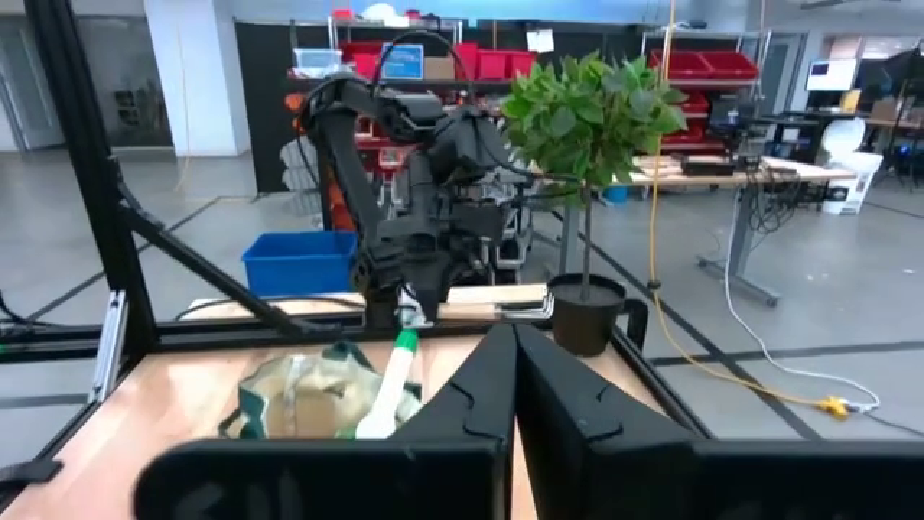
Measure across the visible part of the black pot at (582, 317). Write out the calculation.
Actual size ≈ 12.1 cm
Opposite edges: (595, 275), (603, 351)
Apparent size = √((603 - 595)² + (351 - 275)²) = 76 px
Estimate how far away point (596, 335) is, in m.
0.69
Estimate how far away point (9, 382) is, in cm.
202.8
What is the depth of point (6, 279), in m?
2.96
